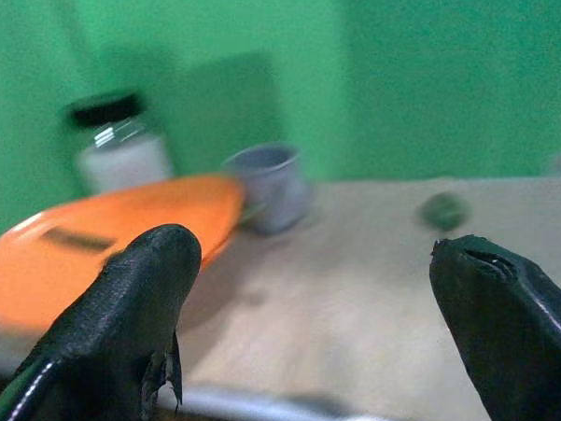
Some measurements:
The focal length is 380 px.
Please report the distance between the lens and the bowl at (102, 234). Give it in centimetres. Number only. 35.6
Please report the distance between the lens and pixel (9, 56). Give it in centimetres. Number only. 43.1
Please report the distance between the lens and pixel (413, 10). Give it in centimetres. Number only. 38.1
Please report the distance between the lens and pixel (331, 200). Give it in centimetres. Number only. 45.3
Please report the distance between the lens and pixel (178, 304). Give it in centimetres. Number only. 8.9
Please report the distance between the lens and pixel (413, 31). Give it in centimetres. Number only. 38.9
